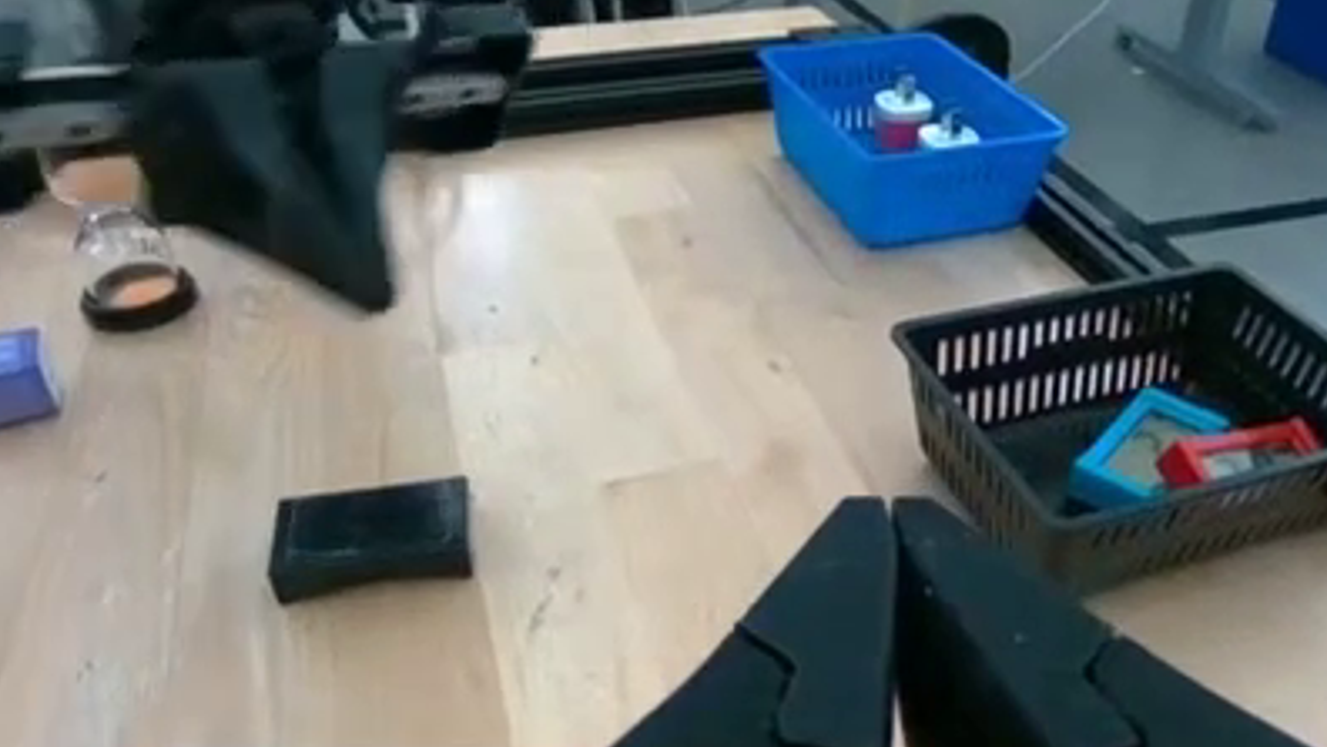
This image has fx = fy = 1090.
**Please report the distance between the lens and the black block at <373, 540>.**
35 cm.

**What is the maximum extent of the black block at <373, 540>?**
6 cm.

